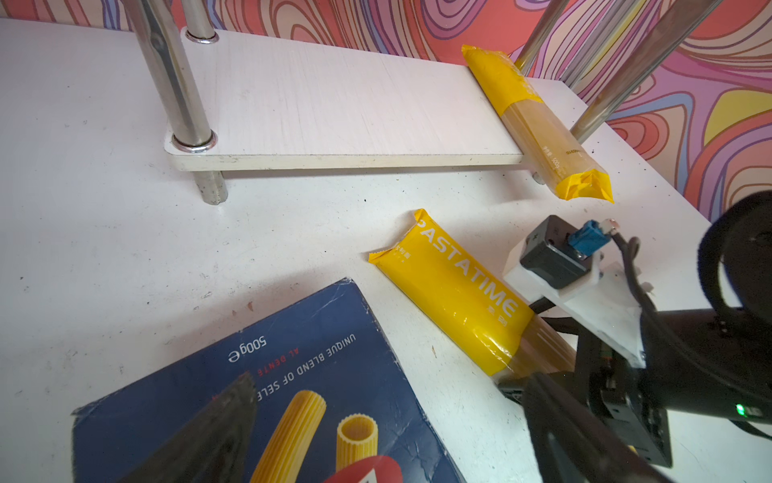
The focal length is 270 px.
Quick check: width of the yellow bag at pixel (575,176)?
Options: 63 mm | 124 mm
63 mm
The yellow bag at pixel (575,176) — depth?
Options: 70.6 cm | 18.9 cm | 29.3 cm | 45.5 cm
29.3 cm
